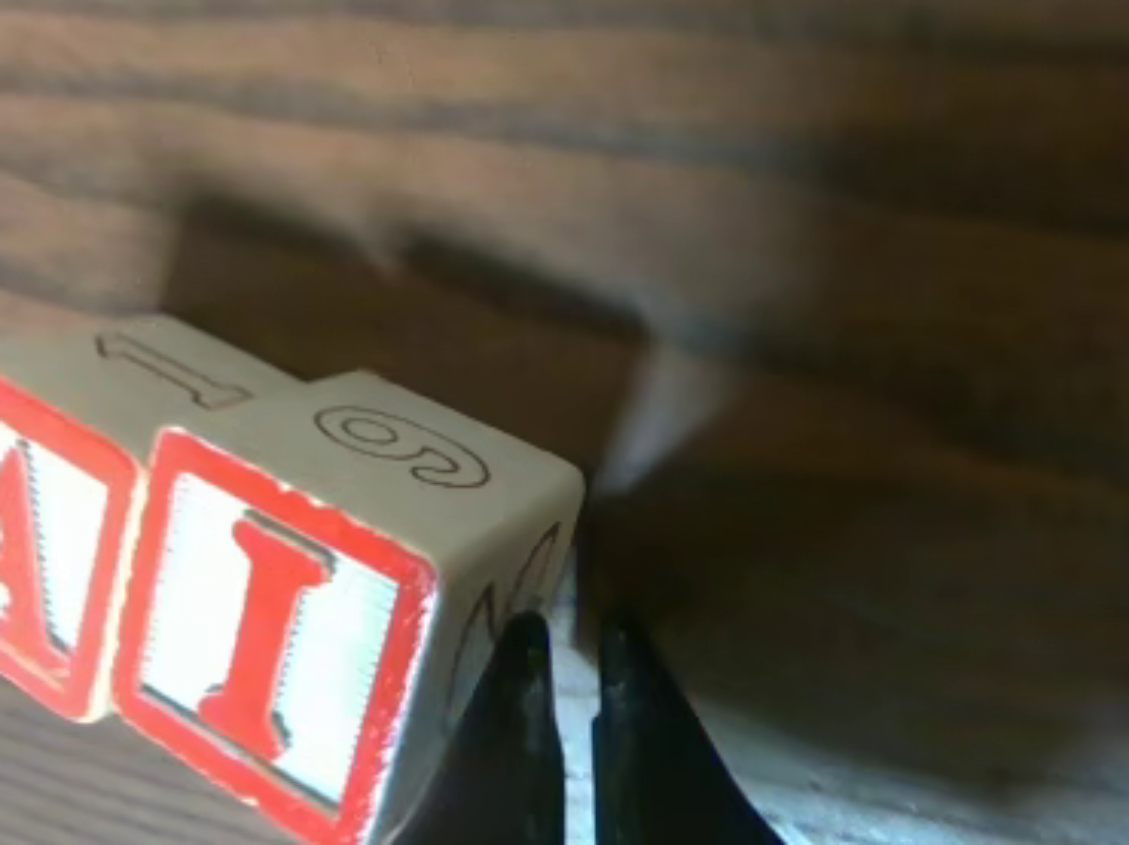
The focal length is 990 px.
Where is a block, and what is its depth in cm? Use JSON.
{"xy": [358, 520], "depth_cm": 7.8}
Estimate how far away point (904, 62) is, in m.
0.086
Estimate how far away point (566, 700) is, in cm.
10.5
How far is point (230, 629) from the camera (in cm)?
8.3
